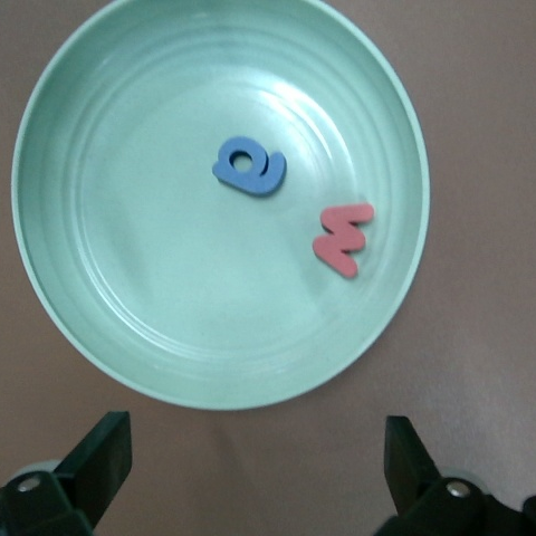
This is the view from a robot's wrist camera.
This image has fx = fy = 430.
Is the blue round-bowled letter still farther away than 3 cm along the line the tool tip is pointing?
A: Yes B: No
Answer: A: Yes
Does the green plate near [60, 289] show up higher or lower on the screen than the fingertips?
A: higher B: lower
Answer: A: higher
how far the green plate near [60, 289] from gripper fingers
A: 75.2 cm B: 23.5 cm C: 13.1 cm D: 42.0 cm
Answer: C: 13.1 cm
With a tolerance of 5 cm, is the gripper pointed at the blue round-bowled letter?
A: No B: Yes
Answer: A: No
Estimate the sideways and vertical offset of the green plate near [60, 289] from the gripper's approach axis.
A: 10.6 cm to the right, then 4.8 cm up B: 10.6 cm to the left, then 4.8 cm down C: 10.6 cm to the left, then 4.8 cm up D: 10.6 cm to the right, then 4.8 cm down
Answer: C: 10.6 cm to the left, then 4.8 cm up
